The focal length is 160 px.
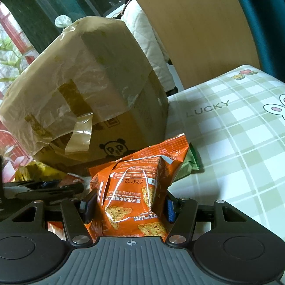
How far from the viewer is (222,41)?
0.399 meters

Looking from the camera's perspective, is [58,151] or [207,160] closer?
[207,160]

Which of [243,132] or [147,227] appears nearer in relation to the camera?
[147,227]

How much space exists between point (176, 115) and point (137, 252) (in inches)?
12.00

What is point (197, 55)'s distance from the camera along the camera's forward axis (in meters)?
0.479

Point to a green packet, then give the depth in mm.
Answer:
[189,162], 201 mm

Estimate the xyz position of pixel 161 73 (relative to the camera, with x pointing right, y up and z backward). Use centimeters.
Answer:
(9.7, 33.1, -74.0)

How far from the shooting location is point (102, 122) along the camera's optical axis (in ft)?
0.696

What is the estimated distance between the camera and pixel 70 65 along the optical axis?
0.161 metres

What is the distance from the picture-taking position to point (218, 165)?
19.0cm

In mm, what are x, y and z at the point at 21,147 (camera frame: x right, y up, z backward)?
(-794, -20, -863)

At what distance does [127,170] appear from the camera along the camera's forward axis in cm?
11.2

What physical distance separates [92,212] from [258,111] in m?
0.270

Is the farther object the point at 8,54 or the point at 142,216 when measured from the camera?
the point at 8,54

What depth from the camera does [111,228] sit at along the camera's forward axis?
9.3 centimetres

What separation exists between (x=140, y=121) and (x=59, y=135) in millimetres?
136

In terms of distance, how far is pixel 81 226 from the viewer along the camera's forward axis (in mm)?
62

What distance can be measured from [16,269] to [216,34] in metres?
0.596

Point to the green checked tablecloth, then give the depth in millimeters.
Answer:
[247, 142], 189 millimeters

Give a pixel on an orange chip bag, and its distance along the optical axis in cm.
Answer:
(137, 175), 10.7 cm
